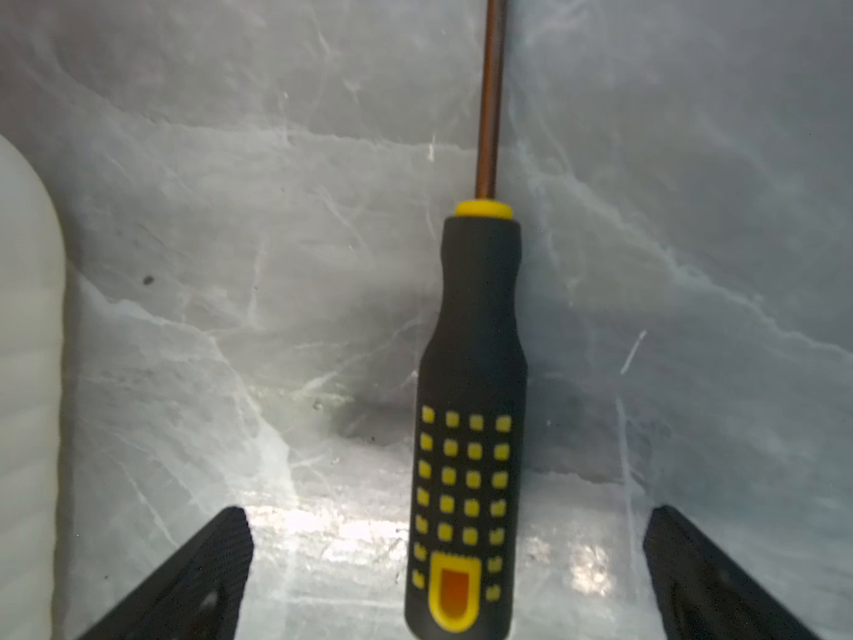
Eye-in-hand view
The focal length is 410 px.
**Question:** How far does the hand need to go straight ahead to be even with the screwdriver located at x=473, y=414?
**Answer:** 0.7 centimeters

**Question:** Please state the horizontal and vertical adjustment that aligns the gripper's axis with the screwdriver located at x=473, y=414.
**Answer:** 0.4 centimeters to the right / 2.6 centimeters up

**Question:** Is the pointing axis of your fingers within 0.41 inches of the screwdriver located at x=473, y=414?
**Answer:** No

